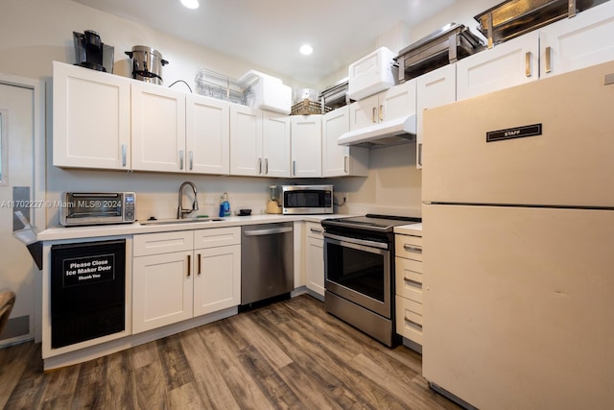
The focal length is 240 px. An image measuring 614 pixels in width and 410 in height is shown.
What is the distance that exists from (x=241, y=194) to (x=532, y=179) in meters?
2.74

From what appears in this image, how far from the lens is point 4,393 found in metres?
1.45

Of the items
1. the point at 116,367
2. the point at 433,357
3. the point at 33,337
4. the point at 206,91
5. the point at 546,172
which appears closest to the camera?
the point at 546,172

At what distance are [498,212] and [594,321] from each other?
50 centimetres

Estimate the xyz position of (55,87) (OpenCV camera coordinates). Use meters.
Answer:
(-1.89, -0.88, 1.84)

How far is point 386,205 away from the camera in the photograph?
109 inches

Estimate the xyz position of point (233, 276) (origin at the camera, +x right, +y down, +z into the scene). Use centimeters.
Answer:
(-71, 69, 237)

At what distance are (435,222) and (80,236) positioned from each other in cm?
233

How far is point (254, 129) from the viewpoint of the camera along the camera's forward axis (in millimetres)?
2867

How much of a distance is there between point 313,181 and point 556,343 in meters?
2.91

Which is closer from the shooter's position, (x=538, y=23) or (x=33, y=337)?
(x=538, y=23)

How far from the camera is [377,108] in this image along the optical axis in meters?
2.42

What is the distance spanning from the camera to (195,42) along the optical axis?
9.12 ft

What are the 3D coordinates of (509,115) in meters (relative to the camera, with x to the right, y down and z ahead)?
(0.94, -0.41, 1.13)

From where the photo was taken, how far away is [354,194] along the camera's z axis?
10.5 feet

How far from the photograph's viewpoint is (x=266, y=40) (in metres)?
2.74

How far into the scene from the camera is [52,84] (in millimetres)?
2055

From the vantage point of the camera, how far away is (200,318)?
2250 millimetres

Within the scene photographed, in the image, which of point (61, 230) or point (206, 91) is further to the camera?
point (206, 91)

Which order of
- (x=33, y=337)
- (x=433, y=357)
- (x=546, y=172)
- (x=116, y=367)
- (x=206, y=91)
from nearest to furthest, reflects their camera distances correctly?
(x=546, y=172) → (x=433, y=357) → (x=116, y=367) → (x=33, y=337) → (x=206, y=91)

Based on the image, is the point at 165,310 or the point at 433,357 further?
the point at 165,310

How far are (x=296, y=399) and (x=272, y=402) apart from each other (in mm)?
138

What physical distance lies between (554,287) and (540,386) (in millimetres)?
435
